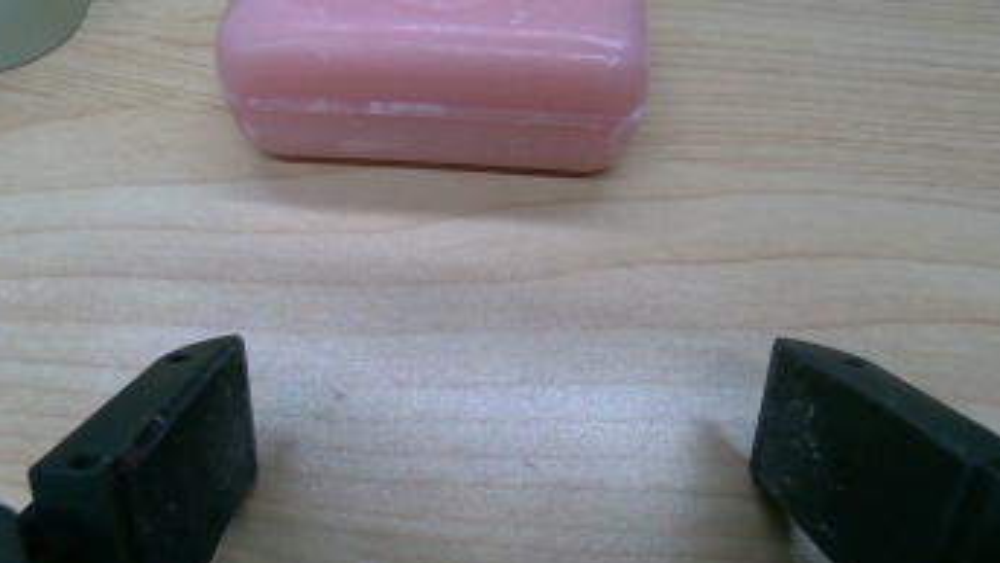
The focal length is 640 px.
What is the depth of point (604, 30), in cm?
10.7
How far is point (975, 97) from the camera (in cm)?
14.1
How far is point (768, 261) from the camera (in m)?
0.120
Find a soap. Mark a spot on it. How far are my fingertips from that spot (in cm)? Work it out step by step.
Where the fingertips would meet: pixel (501, 386), depth ≈ 11.2 cm
Soap: pixel (485, 83), depth ≈ 10.8 cm
Ahead = object depth - fingertip depth = 10.8 - 11.2 = -0.4 cm
Right of the fingertips ≈ -0.3 cm
Down from the fingertips ≈ -5.2 cm
Total distance = sqrt(ahead^2 + right^2 + down^2) = sqrt((-0.4)^2 + (-0.3)^2 + (-5.2)^2) = 5.2 cm
